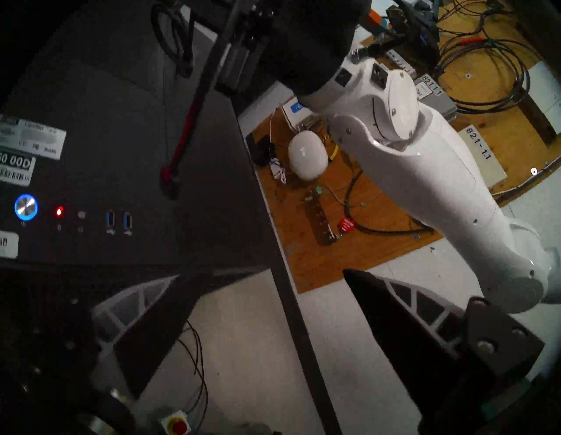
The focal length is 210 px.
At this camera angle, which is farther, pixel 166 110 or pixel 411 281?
pixel 411 281

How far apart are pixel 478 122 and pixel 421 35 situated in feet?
1.539

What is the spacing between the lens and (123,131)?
0.190 meters

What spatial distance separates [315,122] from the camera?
1.300 m

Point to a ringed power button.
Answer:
(25, 206)

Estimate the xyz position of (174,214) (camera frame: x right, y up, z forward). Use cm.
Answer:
(-10.0, 0.1, 19.9)

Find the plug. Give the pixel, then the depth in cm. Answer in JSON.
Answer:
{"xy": [170, 181], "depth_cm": 21.3}

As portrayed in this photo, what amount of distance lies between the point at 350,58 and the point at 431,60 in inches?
46.42

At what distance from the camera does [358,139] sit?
22.2 centimetres

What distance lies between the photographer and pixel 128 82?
8.65 inches

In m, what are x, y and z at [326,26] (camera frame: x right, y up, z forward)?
(0.034, 0.136, 0.134)

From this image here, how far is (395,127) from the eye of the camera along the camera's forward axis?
0.668ft

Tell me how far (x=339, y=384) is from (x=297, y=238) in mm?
847

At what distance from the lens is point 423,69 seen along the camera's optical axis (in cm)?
92.4

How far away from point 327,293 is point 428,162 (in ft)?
3.470

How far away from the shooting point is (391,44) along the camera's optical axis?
138mm

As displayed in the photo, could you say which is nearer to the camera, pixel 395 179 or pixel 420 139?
pixel 420 139

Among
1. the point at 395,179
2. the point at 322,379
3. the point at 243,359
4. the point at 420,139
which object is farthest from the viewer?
the point at 322,379

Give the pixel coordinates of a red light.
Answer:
(59, 212)

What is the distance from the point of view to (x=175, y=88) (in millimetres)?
292
